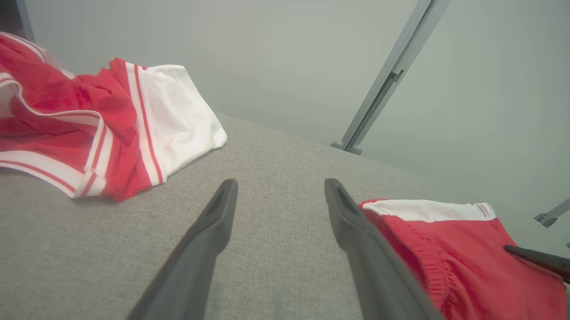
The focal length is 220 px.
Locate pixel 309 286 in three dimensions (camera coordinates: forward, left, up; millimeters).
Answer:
(183, -23, -113)

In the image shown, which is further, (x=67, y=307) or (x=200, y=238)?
(x=67, y=307)

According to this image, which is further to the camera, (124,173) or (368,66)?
(368,66)

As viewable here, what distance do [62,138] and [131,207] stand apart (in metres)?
0.110

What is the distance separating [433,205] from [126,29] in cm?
77.8

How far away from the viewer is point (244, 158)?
29.4 centimetres

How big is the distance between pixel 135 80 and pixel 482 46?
2.581 ft

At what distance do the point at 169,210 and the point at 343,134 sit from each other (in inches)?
24.46

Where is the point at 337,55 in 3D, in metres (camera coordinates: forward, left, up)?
(0.587, -0.147, 0.258)

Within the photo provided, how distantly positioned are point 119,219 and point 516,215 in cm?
72.8

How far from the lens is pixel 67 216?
170 mm

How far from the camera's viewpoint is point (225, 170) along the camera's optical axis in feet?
0.862

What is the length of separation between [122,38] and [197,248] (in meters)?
0.725

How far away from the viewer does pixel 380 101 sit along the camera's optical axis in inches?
26.14

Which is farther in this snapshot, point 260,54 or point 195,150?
point 260,54

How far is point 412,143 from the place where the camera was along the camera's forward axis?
743 millimetres

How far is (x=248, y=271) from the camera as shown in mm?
178

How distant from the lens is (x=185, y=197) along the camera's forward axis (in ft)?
0.708

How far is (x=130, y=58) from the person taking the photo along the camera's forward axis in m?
0.605

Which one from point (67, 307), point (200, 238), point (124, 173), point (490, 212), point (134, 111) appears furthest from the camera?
point (490, 212)

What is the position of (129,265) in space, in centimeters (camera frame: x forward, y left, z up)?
(15.7, 11.1, -8.3)

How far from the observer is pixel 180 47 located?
0.587 m

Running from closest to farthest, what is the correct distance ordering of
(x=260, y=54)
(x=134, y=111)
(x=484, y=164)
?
(x=134, y=111) < (x=260, y=54) < (x=484, y=164)
